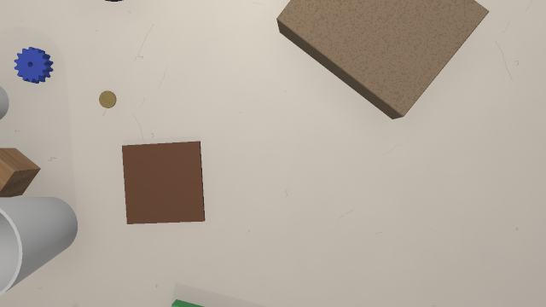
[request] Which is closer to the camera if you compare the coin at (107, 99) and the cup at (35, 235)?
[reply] That's the cup.
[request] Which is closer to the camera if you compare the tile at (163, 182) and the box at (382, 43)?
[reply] That's the box.
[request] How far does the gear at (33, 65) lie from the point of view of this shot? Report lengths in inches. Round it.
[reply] Its depth is about 16in.
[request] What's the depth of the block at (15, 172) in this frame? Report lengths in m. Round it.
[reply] That's 0.38m.
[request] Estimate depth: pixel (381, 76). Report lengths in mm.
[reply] I'd estimate 340mm.
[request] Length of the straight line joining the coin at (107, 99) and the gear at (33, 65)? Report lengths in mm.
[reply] ~87mm
